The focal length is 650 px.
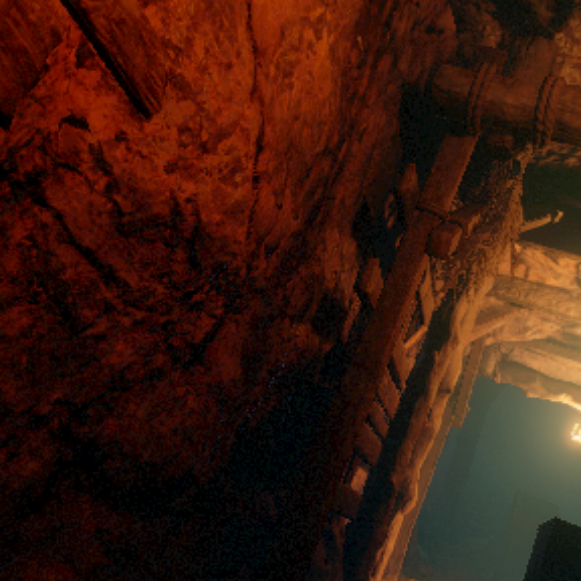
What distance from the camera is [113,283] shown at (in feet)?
8.73

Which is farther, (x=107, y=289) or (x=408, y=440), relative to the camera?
(x=408, y=440)

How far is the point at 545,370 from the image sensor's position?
443 inches

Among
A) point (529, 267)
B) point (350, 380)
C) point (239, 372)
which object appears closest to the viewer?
point (239, 372)

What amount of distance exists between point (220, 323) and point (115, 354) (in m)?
0.64

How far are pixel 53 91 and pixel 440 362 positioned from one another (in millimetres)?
5371

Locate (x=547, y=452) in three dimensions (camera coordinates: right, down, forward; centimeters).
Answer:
(820, 516, 1981)

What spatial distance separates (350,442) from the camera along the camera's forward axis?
4.21 meters

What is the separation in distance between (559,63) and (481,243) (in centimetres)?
159

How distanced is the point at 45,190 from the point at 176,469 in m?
1.70

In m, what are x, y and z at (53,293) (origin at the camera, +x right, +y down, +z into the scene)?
(-0.86, 0.01, 2.43)

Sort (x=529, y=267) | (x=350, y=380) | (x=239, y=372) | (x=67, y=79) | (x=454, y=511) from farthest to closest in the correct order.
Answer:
(x=454, y=511) > (x=529, y=267) > (x=350, y=380) > (x=239, y=372) > (x=67, y=79)

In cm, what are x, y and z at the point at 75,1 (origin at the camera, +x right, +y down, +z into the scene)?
(-46, -62, 144)

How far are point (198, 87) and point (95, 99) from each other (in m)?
0.48

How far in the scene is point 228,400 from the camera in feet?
12.2

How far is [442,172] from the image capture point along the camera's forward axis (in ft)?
15.2

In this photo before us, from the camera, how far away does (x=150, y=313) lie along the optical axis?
9.57 feet

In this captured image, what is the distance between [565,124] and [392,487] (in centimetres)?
377

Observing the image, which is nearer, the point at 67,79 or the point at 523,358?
the point at 67,79

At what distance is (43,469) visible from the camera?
270cm

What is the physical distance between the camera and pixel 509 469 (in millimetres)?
20241

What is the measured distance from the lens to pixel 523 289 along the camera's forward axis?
8237 mm

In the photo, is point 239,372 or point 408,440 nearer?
point 239,372
